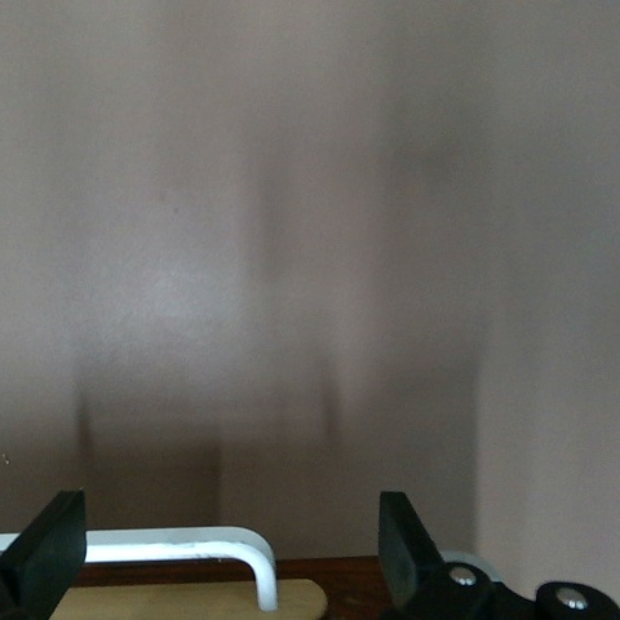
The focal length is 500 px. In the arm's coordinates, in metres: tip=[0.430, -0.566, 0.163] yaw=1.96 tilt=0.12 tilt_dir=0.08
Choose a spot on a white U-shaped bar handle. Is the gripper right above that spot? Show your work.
White U-shaped bar handle: pixel (181, 543)
Spot straight below the gripper: (258, 358)
Offset right in the image: about -0.027 m
Offset up in the image: about -0.039 m
Image right, in the arm's axes = (cos(yaw), sin(yaw)) = (cos(1.96), sin(1.96)) = (-0.379, 0.925)
Image up, in the arm's axes = (-sin(yaw), cos(yaw)) = (-0.925, -0.379)
Move = offset right * image right + offset up * image up = -0.027 * (-0.379, 0.925) + (-0.039) * (-0.925, -0.379) = (0.046, -0.010) m
Goal = tip + move = (0.430, -0.566) + (0.046, -0.010) = (0.476, -0.576) m
Length of the move = sqrt(0.046^2 + (-0.010)^2) = 0.047 m
Lined up (within 0.02 m)? 0.047 >= 0.02, so no
